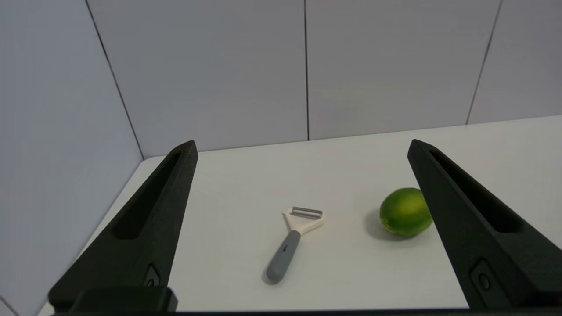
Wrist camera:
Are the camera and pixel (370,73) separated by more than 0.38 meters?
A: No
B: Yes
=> B
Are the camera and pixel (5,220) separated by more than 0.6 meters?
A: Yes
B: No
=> B
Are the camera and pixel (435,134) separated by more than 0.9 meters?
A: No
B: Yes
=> A
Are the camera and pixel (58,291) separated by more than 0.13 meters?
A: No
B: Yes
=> A
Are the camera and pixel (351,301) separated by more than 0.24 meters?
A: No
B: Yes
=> B
